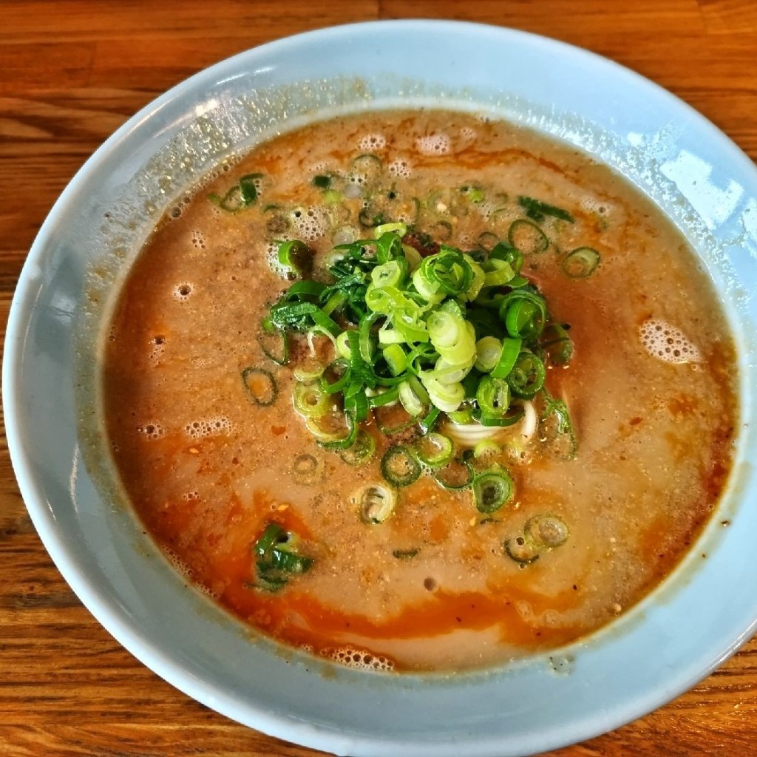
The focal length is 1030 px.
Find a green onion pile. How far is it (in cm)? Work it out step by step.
Pixel: (417, 352)
Opposite edges: (279, 300), (565, 409)
Size in pixels = sqrt((565 - 279)**2 + (409 - 300)**2) = 306 px
Physical size ~ 7.0 cm
Depth = focal length * physical size / size in pixels = 1030 * 7.0 / 306 = 23.6 cm
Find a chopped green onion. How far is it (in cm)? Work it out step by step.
Pixel: (278, 558)
Opposite edges: (276, 523), (278, 591)
Size in pixels = sqrt((278 - 276)**2 + (591 - 523)**2) = 68 px
Physical size ~ 1.5 cm
Depth = focal length * physical size / size in pixels = 1030 * 1.5 / 68 = 22.7 cm
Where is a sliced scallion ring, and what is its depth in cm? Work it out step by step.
Pixel: (334, 430)
Opposite edges: (305, 423), (356, 434)
Size in pixels = sqrt((356 - 305)**2 + (434 - 423)**2) = 52 px
Physical size ~ 1.2 cm
Depth = focal length * physical size / size in pixels = 1030 * 1.2 / 52 = 23.8 cm
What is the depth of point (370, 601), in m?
0.224
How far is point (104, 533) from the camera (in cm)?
22.2
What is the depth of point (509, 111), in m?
0.270
